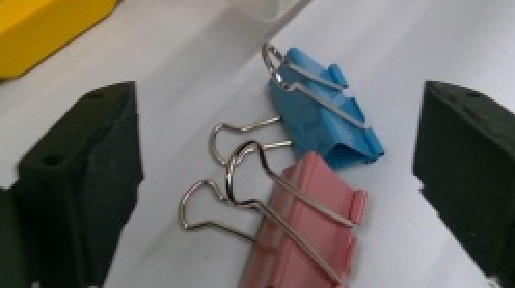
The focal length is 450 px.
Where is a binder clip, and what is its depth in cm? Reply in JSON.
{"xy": [297, 268], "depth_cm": 12.1}
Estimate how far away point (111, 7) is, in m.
0.194
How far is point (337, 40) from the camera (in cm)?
19.2
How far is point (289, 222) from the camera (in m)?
0.125
